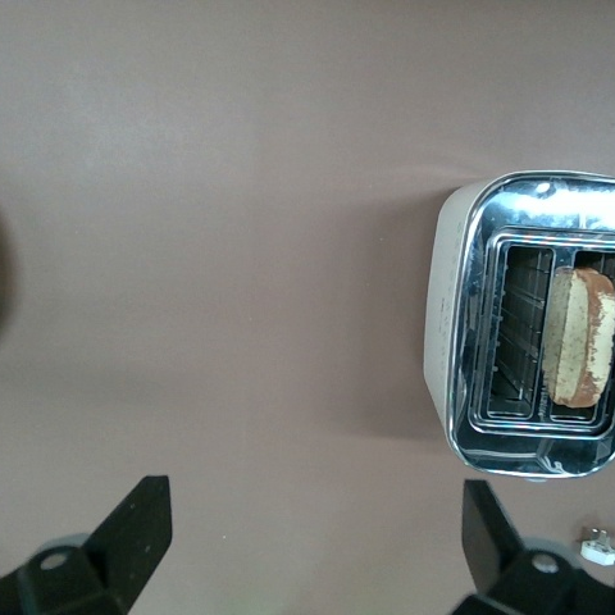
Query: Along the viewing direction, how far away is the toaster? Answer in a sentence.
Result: It's 37.5 cm away.
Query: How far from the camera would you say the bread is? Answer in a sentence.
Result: The depth is 37.9 cm.
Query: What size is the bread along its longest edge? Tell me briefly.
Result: 11.0 cm or so.
